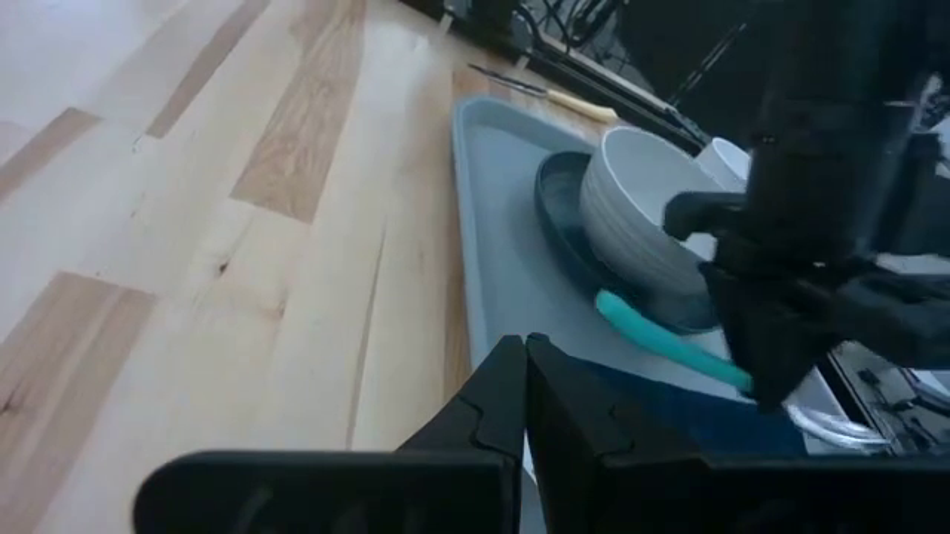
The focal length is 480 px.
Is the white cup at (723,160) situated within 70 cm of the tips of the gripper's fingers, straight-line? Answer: Yes
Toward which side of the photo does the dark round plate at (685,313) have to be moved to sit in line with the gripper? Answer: left
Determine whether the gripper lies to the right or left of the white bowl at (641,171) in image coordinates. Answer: left
